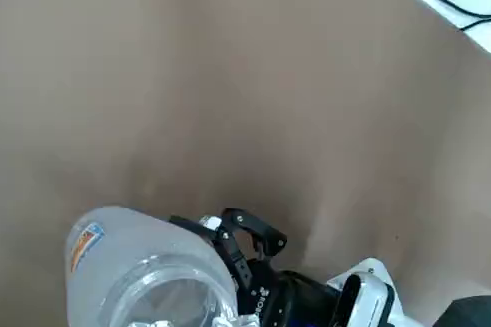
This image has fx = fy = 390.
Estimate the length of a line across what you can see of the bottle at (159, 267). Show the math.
True size ≈ 8.5 cm
Edges: (67, 290), (217, 254)
Apparent size = √((217 - 67)² + (290 - 254)²) = 154 px
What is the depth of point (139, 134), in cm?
39.4
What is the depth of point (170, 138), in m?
0.406
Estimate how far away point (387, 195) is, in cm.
52.5
